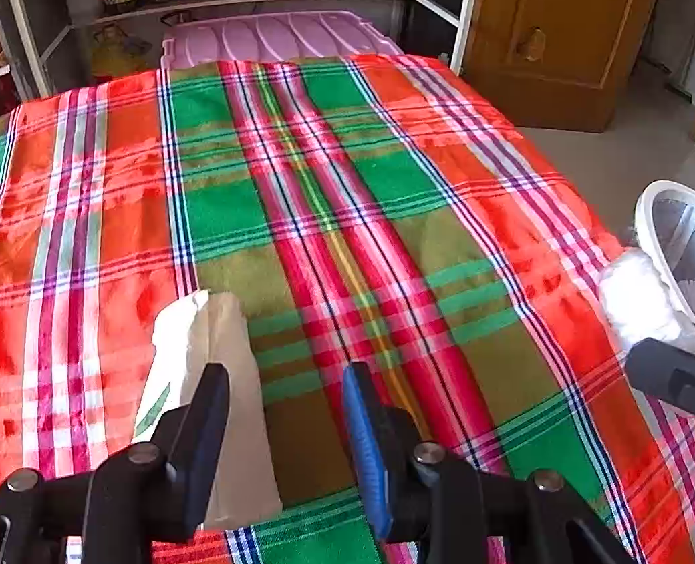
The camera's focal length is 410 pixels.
Find the distance between the spot at pixel (172, 352) and the camera. Answer in centimetres. Digits only.
Answer:
13.2
Check: the spot at pixel (446, 302) nearer than 10 cm to camera? Write 1 for yes and 0 for no.
Answer:
0
Report the depth value at the spot at pixel (424, 211). Answer in centimetres. Digits only.
Answer:
23.7
